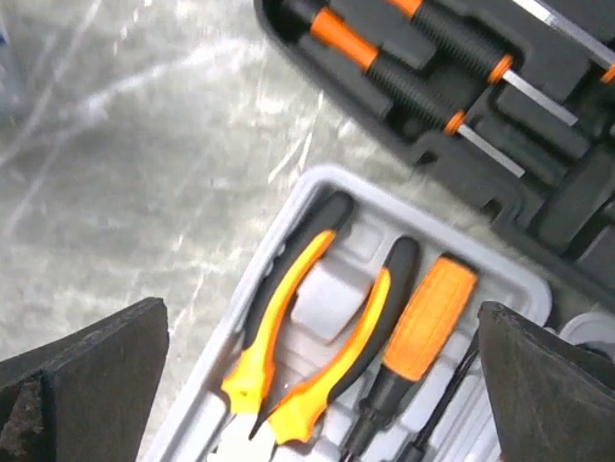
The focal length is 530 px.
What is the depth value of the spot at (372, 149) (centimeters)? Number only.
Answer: 25.3
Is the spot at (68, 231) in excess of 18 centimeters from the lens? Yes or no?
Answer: yes
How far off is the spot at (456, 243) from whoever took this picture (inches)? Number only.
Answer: 8.7
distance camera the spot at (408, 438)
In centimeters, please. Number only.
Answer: 23.4
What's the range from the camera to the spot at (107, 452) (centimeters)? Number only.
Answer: 11.5
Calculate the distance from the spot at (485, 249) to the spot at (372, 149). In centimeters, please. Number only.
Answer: 7.3
